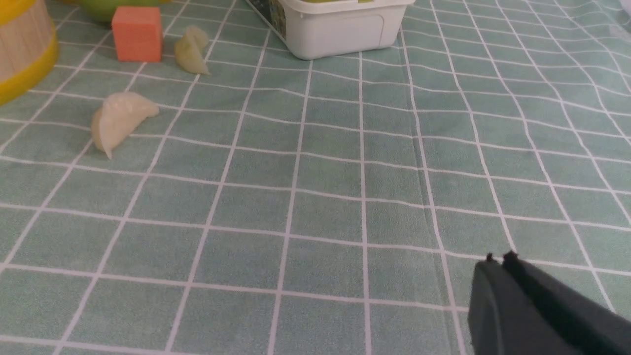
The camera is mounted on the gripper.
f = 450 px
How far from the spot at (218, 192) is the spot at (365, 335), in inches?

about 5.1 in

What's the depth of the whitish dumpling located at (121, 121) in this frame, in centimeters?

about 30.9 cm

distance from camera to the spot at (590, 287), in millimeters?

about 269 mm

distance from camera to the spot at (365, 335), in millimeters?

about 230 mm

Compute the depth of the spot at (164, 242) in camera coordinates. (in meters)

about 0.256 m

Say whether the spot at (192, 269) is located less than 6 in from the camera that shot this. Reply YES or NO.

NO

